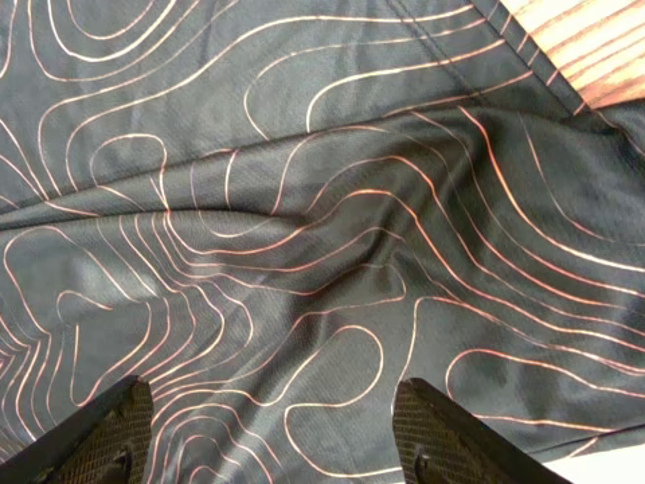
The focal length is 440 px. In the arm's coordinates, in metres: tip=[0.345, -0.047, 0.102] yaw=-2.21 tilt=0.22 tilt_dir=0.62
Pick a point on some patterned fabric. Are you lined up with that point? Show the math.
Patterned fabric: at (277, 206)
Going straight down, the gripper lands at: (324, 233)
Error right in the picture ≈ -0.022 m
Error up in the picture ≈ 0.011 m
Picture right, in the arm's axes = (cos(yaw), sin(yaw)) = (cos(-2.21), sin(-2.21)) = (-0.597, -0.803)
Picture up, in the arm's axes = (-sin(yaw), cos(yaw)) = (0.803, -0.597)
Move = error right × picture right + error up × picture up = -0.022 × (-0.597, -0.803) + 0.011 × (0.803, -0.597) = (0.022, 0.011) m
Goal = tip + move = (0.345, -0.047) + (0.022, 0.011) = (0.367, -0.036) m
Length of the move = √(0.022² + 0.011²) = 0.025 m
Lined up (within 0.02 m)? 0.025 ≥ 0.02, so no
